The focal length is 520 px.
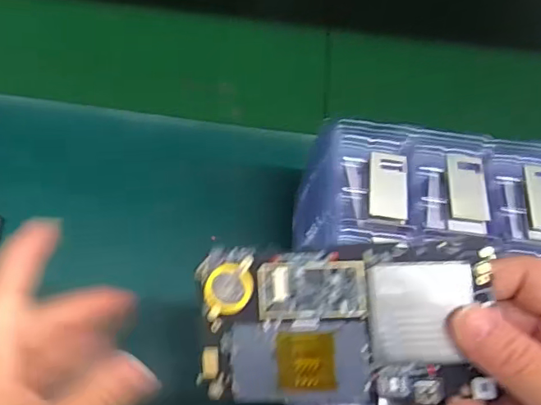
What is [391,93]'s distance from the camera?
1.324m

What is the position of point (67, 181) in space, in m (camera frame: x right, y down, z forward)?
(-0.173, -0.018, 0.423)

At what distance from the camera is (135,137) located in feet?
1.369

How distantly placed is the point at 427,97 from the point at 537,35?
26.0cm

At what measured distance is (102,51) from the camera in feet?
1.606

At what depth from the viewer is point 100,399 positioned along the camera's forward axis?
223 mm

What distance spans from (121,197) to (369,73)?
104.8cm

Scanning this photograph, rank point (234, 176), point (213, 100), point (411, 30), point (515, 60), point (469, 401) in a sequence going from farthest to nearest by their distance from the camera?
point (411, 30)
point (515, 60)
point (213, 100)
point (234, 176)
point (469, 401)

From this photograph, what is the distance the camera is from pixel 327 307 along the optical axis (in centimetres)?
22.8

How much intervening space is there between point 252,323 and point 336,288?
4.0 centimetres

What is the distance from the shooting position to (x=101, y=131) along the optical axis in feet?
1.373

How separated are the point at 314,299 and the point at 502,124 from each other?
103.1cm

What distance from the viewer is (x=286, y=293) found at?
0.754 feet

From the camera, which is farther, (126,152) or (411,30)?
(411,30)

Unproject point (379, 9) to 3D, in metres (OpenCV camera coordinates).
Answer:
(0.254, -0.458, 1.269)

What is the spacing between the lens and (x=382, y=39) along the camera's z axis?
1.302 metres

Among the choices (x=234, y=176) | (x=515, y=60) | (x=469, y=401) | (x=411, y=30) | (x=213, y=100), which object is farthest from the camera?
(x=411, y=30)

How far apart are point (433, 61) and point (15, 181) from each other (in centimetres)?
107.0

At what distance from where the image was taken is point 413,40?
1259 millimetres

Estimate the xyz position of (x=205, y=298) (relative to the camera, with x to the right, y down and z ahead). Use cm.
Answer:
(-3.0, 4.4, 23.1)

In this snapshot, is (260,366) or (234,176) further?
(234,176)

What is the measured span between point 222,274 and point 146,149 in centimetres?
21.7
